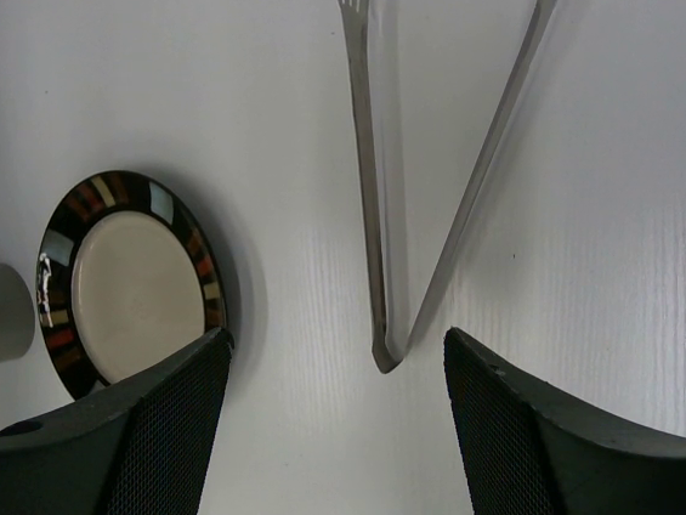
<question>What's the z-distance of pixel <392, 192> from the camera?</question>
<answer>About 299 mm.</answer>
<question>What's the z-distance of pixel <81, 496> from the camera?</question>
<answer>About 65 mm.</answer>
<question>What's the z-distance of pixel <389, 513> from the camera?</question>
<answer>About 319 mm.</answer>
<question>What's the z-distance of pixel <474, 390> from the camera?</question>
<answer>About 114 mm.</answer>
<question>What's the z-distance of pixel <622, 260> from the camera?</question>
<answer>About 245 mm.</answer>
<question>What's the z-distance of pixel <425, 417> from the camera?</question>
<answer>About 302 mm.</answer>
